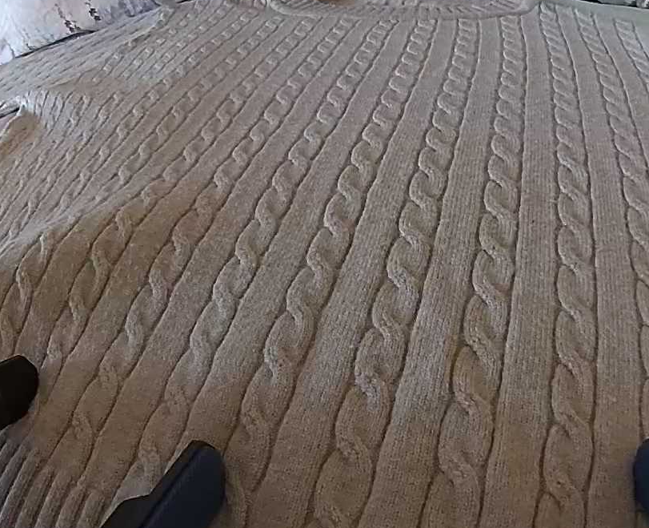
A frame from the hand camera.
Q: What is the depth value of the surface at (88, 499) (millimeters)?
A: I'd say 106 mm.
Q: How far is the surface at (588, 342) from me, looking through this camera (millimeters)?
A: It's roughly 112 mm from the lens.
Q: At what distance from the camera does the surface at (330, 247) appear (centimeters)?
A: About 14.8 cm.
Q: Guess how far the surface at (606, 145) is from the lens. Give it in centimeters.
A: Around 16.3 cm.
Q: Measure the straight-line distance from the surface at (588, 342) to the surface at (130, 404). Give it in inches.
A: It comes to 4.9 in.
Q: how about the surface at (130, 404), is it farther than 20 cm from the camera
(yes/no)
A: no
